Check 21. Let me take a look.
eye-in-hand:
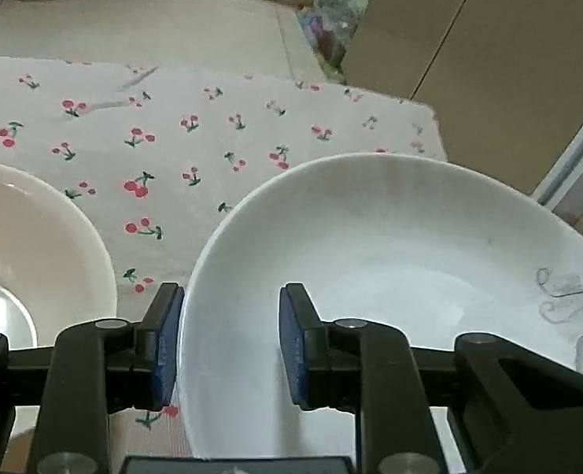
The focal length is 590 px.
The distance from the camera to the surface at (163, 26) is 133 centimeters.
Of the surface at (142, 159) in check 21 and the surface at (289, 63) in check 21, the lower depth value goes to the surface at (142, 159) in check 21.
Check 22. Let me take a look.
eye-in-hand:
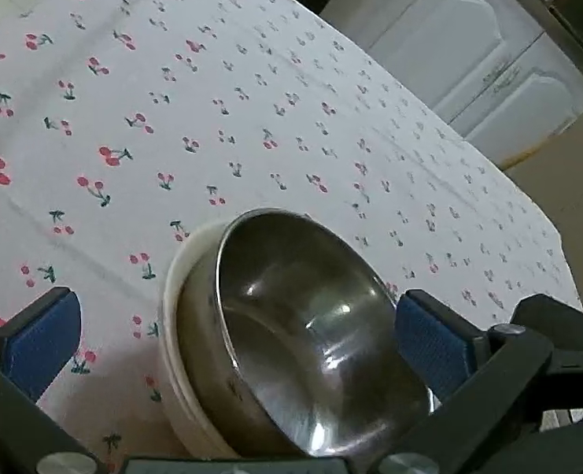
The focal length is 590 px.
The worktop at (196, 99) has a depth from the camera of 34 centimeters.
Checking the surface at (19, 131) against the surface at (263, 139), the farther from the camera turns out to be the surface at (263, 139).
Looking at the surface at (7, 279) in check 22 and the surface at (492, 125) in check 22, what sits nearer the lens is the surface at (7, 279) in check 22.
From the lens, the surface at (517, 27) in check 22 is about 165 centimeters away.
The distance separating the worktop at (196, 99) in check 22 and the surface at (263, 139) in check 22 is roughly 5 centimeters.
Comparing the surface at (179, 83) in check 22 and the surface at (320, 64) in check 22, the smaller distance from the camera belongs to the surface at (179, 83) in check 22.
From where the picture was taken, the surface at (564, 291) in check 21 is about 19 centimeters away.
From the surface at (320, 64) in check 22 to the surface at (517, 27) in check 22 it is 141 centimeters.
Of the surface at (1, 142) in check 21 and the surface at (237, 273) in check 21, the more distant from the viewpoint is the surface at (1, 142) in check 21.
